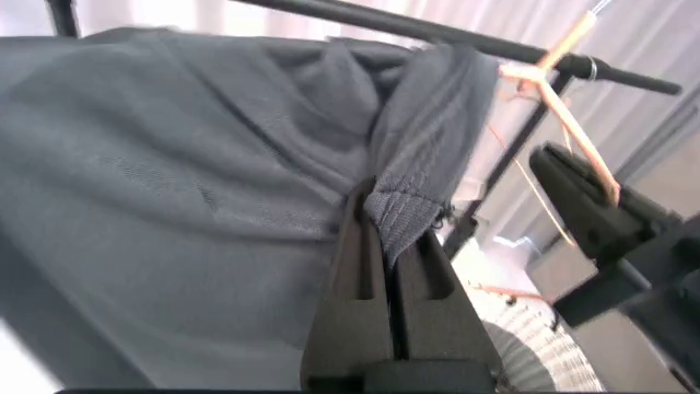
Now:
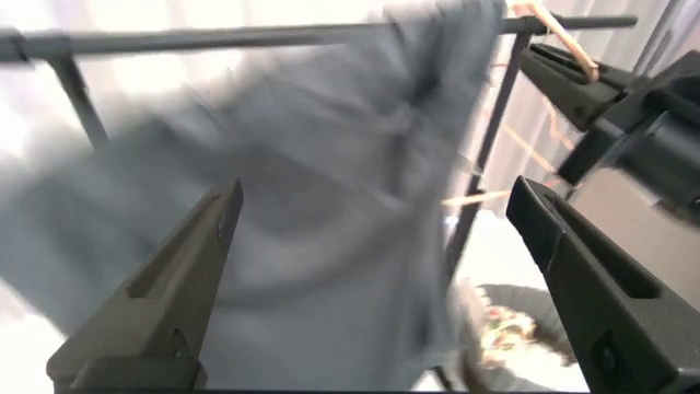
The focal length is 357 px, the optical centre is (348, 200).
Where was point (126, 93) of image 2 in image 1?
[131, 20]
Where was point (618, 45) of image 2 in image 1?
[643, 109]
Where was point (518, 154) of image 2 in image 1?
[516, 190]
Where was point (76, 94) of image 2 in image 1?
[55, 4]
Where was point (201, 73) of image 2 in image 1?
[217, 21]
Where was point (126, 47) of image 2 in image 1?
out of view
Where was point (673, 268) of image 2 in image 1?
[631, 339]
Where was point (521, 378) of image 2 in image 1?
out of view
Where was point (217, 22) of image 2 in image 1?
out of view
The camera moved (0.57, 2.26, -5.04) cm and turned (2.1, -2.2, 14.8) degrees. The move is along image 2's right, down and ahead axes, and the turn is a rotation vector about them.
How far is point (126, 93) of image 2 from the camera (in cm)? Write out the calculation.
Same point in image 1: (131, 20)
Lens distortion: small
With the camera's turn undone = (131, 20) rotated by (-2.1, 2.2, -14.8) degrees = (117, 97)
Disparity in x = 117 - 126 = -9 px, too small to triangulate
Depth by eye: about 97.2 cm
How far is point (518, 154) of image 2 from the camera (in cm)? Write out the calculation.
Same point in image 1: (516, 190)
Lens distortion: small
With the camera's turn undone = (516, 190) rotated by (-2.1, 2.2, -14.8) degrees = (526, 158)
Disparity in x = 526 - 518 = 8 px, too small to triangulate
Depth by eye: about 166.3 cm
